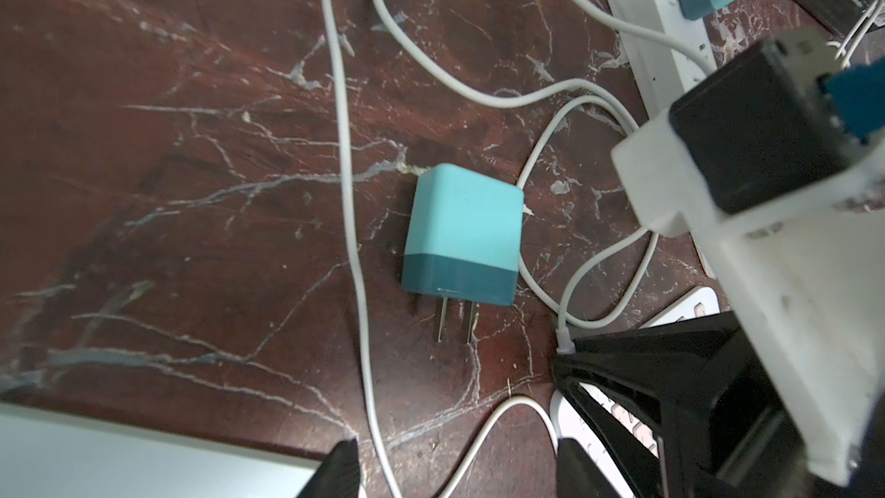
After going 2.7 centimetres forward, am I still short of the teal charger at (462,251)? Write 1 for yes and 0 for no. 1
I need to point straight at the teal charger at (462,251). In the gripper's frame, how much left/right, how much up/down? right 0.3 centimetres, up 2.4 centimetres
